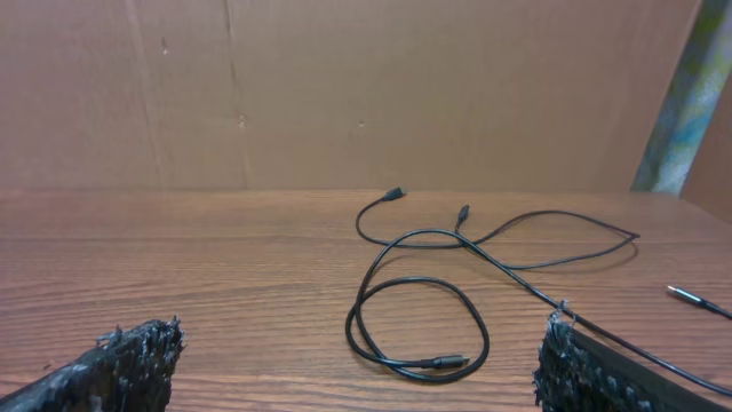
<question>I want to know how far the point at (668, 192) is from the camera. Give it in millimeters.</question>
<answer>Roughly 633 millimeters</answer>
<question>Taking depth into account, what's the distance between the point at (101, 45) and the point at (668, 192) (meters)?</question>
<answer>Roughly 0.94 meters</answer>
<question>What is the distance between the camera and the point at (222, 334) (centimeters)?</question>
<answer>Roughly 34 centimeters</answer>
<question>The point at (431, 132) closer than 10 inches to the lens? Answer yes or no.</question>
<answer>No</answer>
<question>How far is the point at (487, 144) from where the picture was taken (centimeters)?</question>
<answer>Roughly 61 centimeters</answer>
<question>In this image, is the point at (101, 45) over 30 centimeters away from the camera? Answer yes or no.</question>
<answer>Yes</answer>
